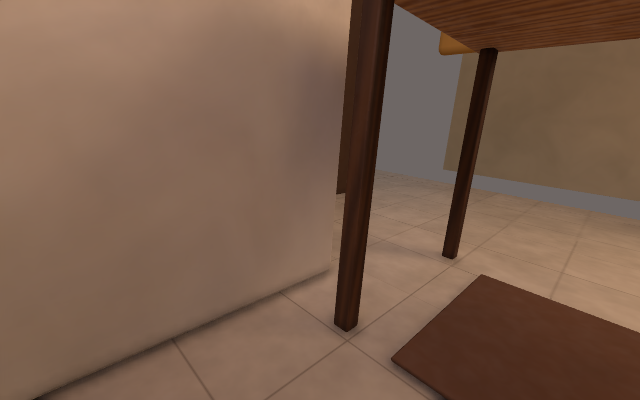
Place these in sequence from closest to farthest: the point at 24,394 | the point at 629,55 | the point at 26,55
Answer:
the point at 26,55 < the point at 24,394 < the point at 629,55

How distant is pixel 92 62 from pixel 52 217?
0.872ft

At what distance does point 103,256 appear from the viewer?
22.14 inches

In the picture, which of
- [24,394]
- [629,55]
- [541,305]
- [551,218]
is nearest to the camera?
[24,394]

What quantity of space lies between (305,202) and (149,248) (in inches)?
17.16

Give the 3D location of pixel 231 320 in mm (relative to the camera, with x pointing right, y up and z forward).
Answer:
(-234, -319, 786)

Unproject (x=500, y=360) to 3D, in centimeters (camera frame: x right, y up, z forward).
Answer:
(41.9, -37.3, 68.9)

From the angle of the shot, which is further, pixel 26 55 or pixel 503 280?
pixel 503 280

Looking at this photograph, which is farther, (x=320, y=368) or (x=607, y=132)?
(x=607, y=132)

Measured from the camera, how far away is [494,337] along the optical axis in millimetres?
765

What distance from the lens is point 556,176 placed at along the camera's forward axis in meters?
3.11

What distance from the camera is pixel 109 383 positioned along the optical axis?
584 mm

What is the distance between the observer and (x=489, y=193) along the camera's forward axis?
8.586 ft

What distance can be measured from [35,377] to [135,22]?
0.65 m

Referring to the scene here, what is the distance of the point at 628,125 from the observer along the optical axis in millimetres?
2694

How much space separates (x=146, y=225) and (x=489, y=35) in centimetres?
107.8

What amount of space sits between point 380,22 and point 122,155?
1.809 feet

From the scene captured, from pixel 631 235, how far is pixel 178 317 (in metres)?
2.37

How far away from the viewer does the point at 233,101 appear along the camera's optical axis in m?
0.67

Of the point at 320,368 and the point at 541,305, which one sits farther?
the point at 541,305

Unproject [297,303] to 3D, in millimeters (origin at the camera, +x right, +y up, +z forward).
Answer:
(-67, -306, 877)

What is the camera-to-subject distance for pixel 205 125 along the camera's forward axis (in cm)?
64.1

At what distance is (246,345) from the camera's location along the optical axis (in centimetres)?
70.4
